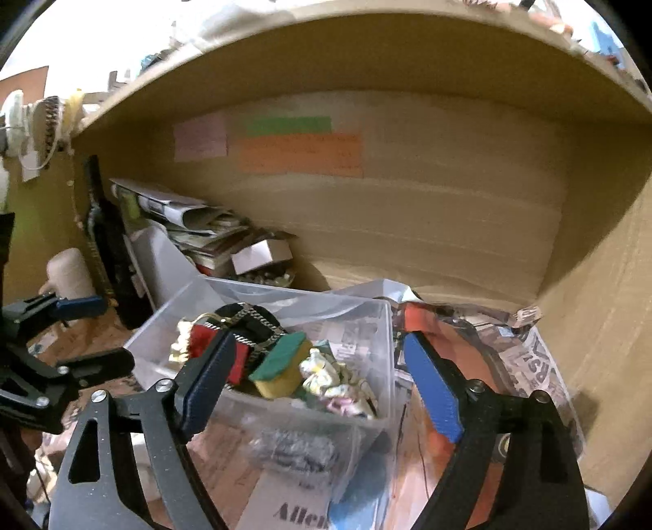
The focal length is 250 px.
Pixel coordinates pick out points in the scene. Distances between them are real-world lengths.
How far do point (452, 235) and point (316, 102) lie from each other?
27.4 cm

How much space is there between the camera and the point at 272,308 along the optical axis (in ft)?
1.173

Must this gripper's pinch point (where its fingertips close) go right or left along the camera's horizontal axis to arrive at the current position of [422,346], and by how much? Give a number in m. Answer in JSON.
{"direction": "right", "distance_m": 0.043}

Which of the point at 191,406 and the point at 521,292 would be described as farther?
the point at 521,292

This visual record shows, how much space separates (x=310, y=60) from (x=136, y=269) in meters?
0.356

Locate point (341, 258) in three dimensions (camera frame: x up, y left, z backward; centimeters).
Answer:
(2.0, -3.5, -40.6)

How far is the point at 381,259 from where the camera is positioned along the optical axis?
15.04 inches

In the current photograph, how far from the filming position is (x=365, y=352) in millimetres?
308

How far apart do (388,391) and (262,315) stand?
7.14 inches

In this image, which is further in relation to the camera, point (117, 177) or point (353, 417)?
point (117, 177)

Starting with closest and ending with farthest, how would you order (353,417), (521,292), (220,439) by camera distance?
1. (353,417)
2. (220,439)
3. (521,292)

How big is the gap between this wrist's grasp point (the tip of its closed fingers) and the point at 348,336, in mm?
215

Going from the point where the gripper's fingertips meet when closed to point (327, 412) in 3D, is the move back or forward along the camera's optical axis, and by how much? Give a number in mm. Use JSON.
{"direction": "forward", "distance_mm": 34}

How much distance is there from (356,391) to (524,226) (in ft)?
1.067

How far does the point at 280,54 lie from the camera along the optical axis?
0.496ft

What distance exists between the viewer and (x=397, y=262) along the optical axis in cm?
37.5

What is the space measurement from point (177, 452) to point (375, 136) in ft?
1.193

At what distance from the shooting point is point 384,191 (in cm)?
33.6

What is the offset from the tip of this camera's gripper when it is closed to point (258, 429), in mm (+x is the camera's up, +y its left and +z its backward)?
(-92, 50, -40)

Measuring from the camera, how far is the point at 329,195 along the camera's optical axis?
0.366 m

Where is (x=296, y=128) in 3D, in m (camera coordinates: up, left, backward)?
(0.213, 0.034, -0.334)

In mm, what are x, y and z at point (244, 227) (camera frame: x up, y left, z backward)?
(73, 127, -410)

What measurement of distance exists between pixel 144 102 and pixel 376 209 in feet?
1.174

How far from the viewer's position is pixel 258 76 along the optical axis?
208mm

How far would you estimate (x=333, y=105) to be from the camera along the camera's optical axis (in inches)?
11.79

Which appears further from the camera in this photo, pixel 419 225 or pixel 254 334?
pixel 419 225

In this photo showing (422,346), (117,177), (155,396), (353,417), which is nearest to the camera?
(155,396)
